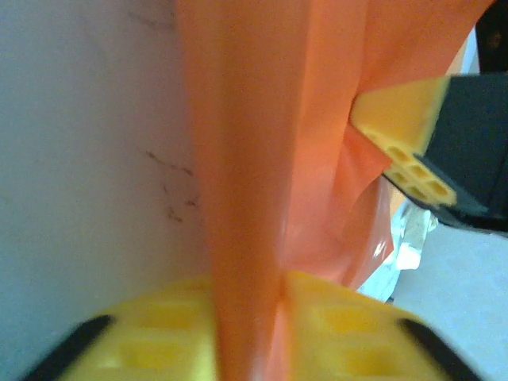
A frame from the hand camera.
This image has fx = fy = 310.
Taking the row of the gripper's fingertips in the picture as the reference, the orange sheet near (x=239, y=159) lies above it.
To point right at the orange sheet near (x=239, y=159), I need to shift 0 cm to the left and 4 cm up.
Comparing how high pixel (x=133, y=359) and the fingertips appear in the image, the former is lower.
